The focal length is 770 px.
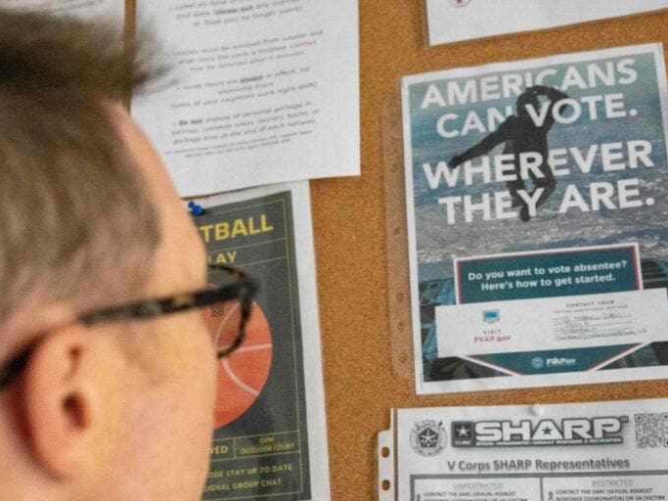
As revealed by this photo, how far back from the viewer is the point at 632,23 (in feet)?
2.27

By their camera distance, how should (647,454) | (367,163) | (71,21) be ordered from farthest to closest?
(367,163) → (647,454) → (71,21)

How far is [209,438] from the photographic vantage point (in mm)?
501

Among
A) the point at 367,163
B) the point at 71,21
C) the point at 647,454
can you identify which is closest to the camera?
the point at 71,21

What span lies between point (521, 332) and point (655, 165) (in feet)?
0.59

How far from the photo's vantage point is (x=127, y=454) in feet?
1.40

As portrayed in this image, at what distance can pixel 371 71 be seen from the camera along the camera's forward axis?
2.45ft

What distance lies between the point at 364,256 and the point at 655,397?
0.27 meters

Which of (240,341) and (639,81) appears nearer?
(240,341)

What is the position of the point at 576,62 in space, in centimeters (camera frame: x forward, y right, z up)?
(69, 22, 17)

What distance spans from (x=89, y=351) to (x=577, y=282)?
0.42 m

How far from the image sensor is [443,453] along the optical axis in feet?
2.15

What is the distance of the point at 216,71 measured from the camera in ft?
2.59

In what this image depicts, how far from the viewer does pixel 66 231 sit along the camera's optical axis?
15.2 inches

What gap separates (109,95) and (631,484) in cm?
49

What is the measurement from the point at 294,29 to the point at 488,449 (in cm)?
44

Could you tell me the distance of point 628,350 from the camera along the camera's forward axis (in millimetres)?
628

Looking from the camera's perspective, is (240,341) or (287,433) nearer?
(240,341)

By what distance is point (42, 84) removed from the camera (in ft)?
1.35

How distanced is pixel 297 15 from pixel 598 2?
286 mm

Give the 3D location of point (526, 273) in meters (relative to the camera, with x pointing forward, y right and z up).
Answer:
(0.66, 0.16, -0.02)

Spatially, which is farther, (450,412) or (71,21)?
(450,412)

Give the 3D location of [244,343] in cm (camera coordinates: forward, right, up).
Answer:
(72, -8, -9)
